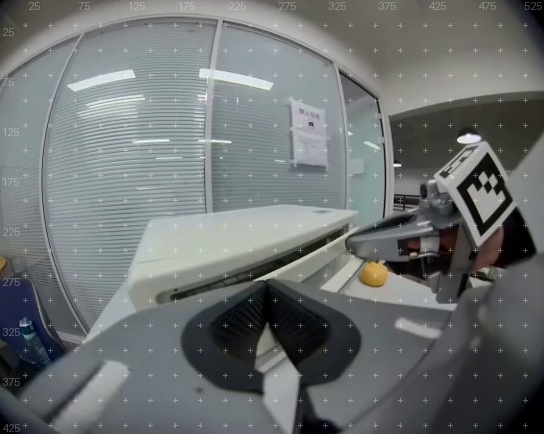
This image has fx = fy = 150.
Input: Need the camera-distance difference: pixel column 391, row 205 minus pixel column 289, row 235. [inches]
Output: 56.6 inches.
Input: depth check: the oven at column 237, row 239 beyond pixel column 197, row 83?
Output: No.
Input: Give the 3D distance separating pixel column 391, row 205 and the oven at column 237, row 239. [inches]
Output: 84.2 inches.
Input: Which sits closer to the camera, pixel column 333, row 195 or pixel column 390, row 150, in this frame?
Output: Pixel column 333, row 195.
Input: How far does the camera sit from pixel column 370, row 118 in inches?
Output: 54.0 inches.
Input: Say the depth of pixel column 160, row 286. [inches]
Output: 3.2 inches.
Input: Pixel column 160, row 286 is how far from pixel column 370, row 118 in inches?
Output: 85.2 inches.
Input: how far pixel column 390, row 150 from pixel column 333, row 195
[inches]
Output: 50.2 inches.
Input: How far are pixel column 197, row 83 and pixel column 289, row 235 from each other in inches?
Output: 37.2 inches.
